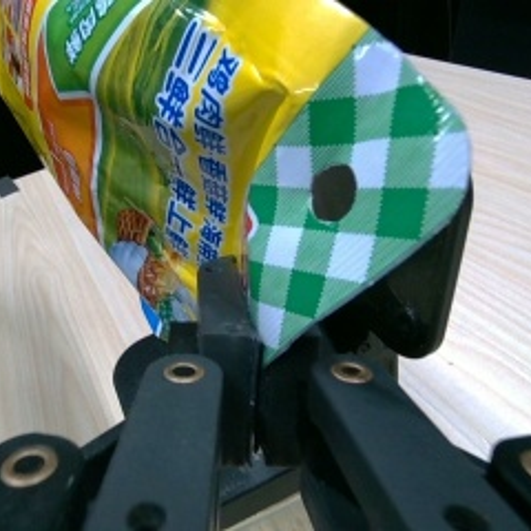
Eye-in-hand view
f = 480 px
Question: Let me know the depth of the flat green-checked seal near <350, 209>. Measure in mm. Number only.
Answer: 68

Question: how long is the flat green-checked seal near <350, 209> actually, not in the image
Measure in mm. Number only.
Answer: 40

